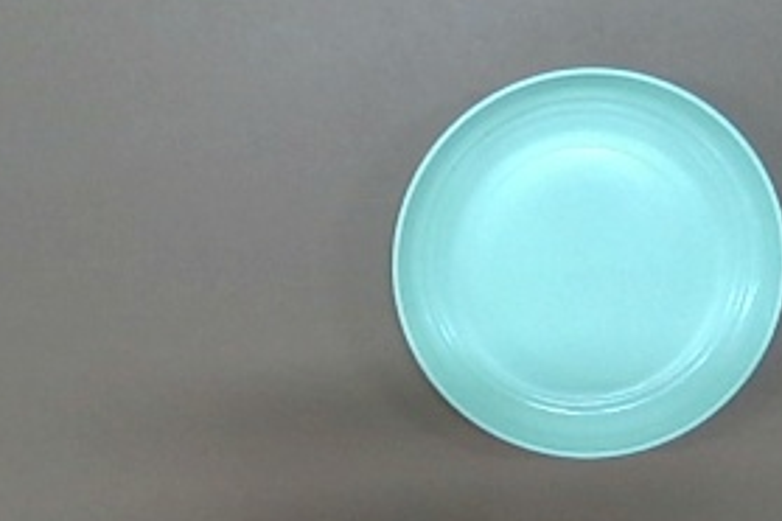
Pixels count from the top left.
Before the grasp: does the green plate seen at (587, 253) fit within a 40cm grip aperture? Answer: yes
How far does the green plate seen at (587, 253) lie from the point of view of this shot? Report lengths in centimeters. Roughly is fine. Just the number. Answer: 56
